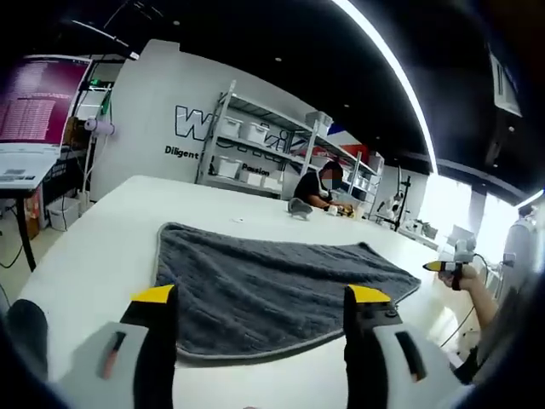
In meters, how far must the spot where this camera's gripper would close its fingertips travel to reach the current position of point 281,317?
0.128

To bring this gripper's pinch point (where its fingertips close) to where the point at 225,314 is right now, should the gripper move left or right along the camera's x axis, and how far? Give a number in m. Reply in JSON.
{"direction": "left", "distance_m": 0.049}

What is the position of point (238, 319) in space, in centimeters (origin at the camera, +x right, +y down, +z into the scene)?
(-3.5, 13.9, 18.7)

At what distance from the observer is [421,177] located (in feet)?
14.337

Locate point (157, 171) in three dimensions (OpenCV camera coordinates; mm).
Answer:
(-1606, -504, 2226)

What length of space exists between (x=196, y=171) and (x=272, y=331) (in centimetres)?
269.1

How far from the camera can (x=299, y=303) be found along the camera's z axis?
24.5cm

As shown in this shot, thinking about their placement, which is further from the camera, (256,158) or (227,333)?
(256,158)

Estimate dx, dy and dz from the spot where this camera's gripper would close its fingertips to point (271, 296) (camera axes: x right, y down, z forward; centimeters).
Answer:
(0.8, 8.7, 12.4)

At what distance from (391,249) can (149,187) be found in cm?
123.0

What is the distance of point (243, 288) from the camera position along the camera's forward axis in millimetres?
246

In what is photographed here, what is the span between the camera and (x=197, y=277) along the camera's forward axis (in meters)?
0.241

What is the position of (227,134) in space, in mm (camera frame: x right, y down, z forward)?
(-503, -910, 2106)

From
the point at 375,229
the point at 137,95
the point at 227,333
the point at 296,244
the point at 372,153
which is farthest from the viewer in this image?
the point at 372,153

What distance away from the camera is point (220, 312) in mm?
187

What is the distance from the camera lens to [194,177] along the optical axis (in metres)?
2.556

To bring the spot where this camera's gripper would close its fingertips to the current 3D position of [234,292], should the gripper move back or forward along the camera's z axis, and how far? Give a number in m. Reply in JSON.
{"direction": "forward", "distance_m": 0.108}

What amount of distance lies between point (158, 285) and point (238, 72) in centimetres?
314.5

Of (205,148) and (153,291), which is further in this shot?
(205,148)

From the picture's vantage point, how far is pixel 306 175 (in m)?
1.766

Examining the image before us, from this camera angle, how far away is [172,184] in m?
0.857

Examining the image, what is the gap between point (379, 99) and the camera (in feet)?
7.460

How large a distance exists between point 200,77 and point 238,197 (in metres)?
2.323

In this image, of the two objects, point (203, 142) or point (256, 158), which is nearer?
point (203, 142)

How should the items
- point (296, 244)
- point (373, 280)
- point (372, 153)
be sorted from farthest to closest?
point (372, 153), point (296, 244), point (373, 280)

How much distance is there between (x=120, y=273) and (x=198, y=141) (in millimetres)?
2607

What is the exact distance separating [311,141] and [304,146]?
2.245 ft
